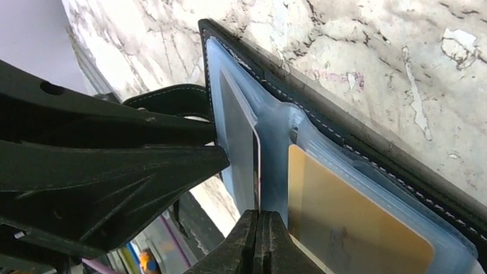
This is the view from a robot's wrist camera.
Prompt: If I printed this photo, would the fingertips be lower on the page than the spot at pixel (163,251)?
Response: No

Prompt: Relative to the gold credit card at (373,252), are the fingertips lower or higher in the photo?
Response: Higher

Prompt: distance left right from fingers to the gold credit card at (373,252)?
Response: Right 3.4 cm

